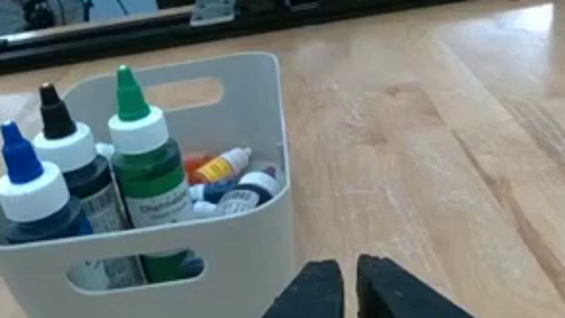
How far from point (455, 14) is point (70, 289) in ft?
1.779

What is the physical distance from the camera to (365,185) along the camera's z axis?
0.407 m

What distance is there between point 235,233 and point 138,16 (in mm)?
623

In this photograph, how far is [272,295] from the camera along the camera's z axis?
0.292 meters

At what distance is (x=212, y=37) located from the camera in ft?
2.374

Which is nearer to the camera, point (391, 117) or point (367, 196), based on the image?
point (367, 196)

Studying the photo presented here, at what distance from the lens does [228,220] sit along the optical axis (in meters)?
0.257

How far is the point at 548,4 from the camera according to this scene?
2.164 ft

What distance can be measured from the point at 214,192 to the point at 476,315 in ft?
0.523

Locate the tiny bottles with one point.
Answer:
(228,171)

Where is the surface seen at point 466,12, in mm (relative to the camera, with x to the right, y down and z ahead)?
(200, -159, 683)

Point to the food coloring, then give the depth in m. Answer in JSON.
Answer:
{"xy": [125, 167], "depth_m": 0.301}

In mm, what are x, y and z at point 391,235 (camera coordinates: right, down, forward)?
(62, 44, 357)

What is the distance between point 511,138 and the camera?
1.415 feet

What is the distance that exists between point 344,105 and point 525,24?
0.236m

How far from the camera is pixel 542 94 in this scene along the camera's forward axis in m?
0.484

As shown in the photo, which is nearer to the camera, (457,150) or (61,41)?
(457,150)

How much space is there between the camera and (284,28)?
72.5 centimetres
